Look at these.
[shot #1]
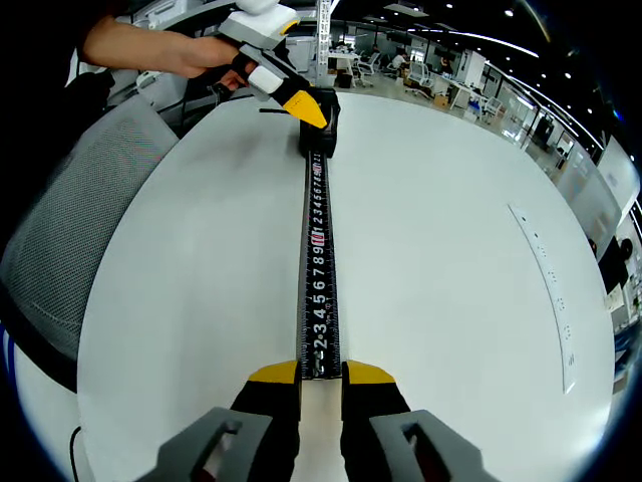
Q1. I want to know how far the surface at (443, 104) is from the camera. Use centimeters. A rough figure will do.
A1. 280 centimeters

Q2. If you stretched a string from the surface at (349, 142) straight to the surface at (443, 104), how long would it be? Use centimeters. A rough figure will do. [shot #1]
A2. 438 centimeters

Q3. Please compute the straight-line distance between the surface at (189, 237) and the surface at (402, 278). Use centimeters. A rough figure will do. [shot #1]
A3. 20 centimeters

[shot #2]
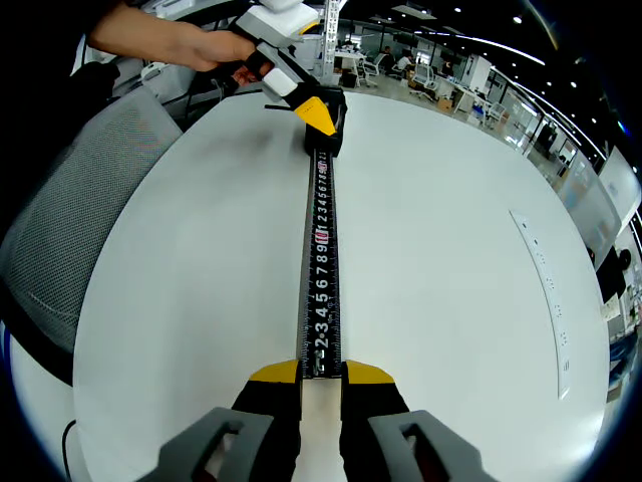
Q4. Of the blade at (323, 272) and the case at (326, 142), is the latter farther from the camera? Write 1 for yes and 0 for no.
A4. 1

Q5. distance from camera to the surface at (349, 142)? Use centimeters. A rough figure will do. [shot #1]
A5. 26 centimeters

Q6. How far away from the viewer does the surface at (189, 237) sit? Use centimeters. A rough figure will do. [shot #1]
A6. 18 centimeters

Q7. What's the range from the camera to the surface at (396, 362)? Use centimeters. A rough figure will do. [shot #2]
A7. 13 centimeters

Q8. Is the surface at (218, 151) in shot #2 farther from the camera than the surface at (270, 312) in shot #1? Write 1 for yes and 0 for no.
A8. 1

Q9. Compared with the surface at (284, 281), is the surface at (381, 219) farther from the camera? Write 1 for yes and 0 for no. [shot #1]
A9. 1

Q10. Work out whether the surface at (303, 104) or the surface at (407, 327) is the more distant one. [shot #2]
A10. the surface at (303, 104)

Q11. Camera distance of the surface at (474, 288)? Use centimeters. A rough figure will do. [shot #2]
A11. 16 centimeters

